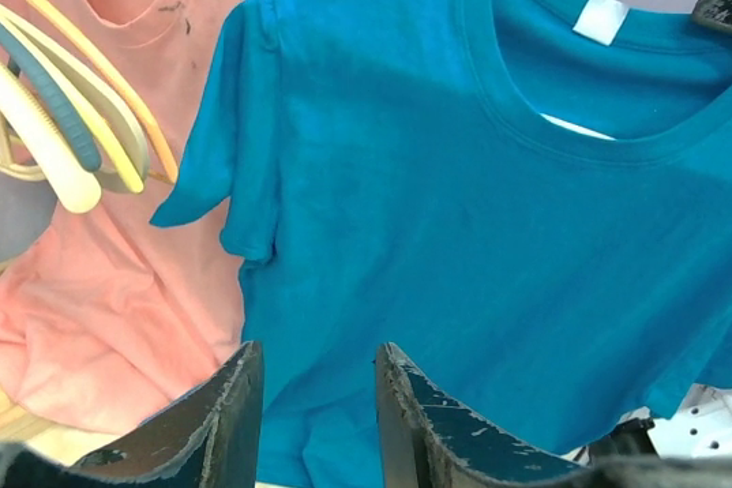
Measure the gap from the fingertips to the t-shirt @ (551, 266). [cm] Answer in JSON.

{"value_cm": 30.9}

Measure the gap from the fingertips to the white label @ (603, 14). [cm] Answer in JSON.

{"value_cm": 30.7}

